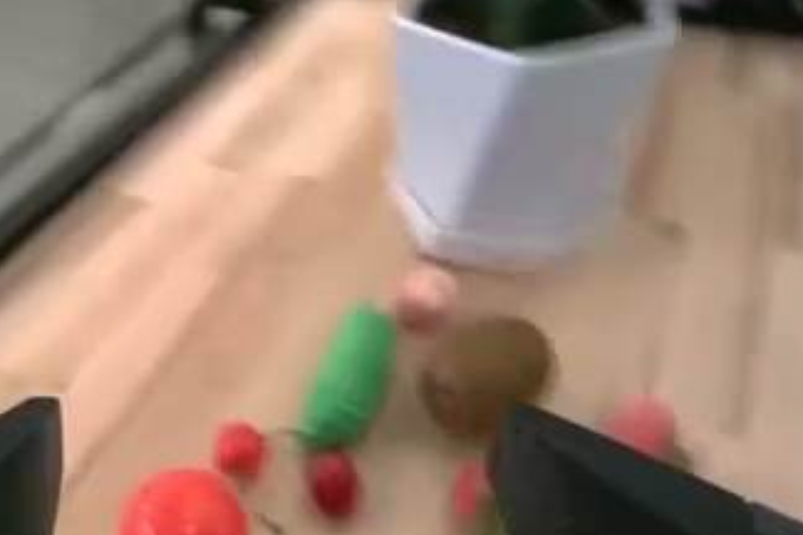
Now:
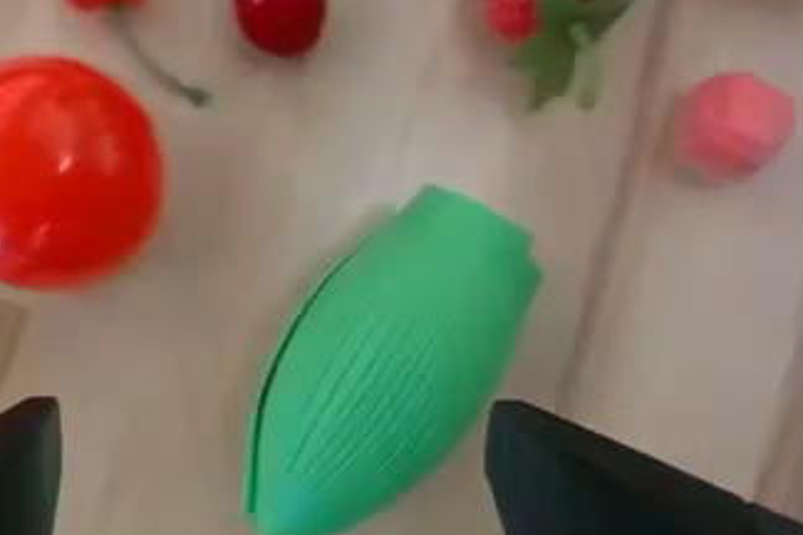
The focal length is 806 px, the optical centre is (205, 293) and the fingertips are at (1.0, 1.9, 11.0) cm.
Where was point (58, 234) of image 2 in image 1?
out of view
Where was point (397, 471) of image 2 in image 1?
out of view
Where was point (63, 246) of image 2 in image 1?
out of view
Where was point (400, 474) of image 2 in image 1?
out of view
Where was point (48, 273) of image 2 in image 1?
out of view
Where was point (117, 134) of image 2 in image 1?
[227, 520]
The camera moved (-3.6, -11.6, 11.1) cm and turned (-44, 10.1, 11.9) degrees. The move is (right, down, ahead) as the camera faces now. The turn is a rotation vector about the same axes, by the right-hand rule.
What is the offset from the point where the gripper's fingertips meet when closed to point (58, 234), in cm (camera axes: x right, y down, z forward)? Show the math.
In image 1: out of view, so can't triangulate
Estimated depth ≈ 17.6 cm
Right of the camera = (x − centre x) × depth / focal length = (58 − 205) × 17.6 / 806 = -3.2 cm
Down from the camera = (y − centre y) × depth / focal length = (234 − 293) × 17.6 / 806 = -1.3 cm
From the fingertips = (right, down, depth) − fingertips = (-3.2, -1.3, 17.6) − (1.0, 1.9, 11.0) = (-4.2, -3.2, 6.6) cm
Would the fingertips close on that exact spot? no
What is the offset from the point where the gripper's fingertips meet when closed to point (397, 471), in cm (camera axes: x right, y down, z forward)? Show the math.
In image 1: out of view, so can't triangulate
Estimated depth ≈ 18.3 cm
Right of the camera = (x − centre x) × depth / focal length = (397 − 205) × 18.3 / 806 = 4.4 cm
Down from the camera = (y − centre y) × depth / focal length = (471 − 293) × 18.3 / 806 = 4.0 cm
From the fingertips = (right, down, depth) − fingertips = (4.4, 4.0, 18.3) − (1.0, 1.9, 11.0) = (3.4, 2.1, 7.3) cm
Would the fingertips close on that exact spot? no
